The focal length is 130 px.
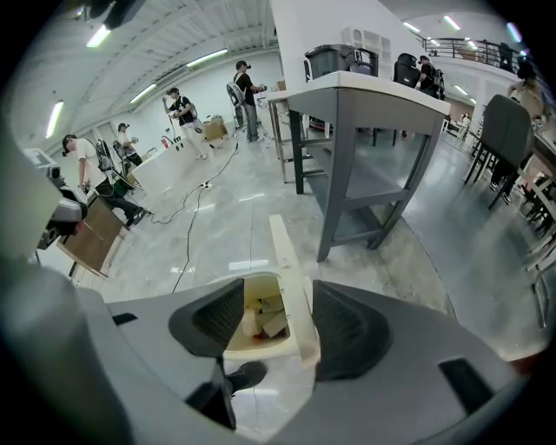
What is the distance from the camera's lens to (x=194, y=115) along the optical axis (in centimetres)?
203.6

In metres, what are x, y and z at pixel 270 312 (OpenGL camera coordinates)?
(-0.038, -0.440, -0.534)

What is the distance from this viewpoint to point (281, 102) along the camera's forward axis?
76.9cm

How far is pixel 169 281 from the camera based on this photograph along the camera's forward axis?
2.467 ft

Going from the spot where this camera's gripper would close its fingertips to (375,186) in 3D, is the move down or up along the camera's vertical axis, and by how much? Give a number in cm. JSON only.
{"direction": "up", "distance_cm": 16.9}

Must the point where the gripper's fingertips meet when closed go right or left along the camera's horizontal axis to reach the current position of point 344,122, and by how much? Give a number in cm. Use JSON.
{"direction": "right", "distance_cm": 14.1}

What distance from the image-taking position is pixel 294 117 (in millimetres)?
696

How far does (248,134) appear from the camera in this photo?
2.551 metres

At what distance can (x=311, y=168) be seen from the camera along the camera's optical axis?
4.674 ft

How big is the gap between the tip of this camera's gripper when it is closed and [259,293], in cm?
46.1

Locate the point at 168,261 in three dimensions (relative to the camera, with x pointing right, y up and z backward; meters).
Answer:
(-0.917, -0.360, -0.872)

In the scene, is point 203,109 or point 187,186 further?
point 203,109

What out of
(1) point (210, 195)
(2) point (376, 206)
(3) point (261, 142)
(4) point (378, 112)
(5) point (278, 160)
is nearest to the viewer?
(4) point (378, 112)

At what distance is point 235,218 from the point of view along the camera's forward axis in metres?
1.067

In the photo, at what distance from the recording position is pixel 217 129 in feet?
12.341

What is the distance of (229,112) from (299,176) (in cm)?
470.3

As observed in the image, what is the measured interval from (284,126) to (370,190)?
6.582ft

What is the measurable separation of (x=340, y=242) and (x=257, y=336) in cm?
58.0

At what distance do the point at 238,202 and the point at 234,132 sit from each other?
13.215ft

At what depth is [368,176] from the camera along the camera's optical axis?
47.1 centimetres

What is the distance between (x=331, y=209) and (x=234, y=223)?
2.679 ft

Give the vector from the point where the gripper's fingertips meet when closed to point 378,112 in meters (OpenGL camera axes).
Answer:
(0.218, 0.276, -0.087)

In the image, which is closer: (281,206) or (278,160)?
(281,206)

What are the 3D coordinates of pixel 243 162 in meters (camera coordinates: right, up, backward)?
(-0.525, 0.819, -1.849)

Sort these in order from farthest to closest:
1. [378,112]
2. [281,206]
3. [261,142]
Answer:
[261,142]
[281,206]
[378,112]

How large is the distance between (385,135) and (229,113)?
15.611 ft

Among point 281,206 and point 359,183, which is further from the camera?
point 281,206
